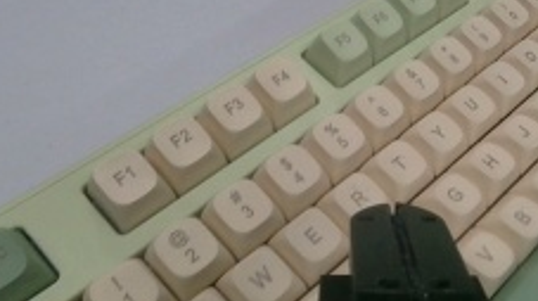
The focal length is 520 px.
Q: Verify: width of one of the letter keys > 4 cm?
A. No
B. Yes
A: A. No
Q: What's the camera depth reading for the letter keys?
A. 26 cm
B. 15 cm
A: B. 15 cm
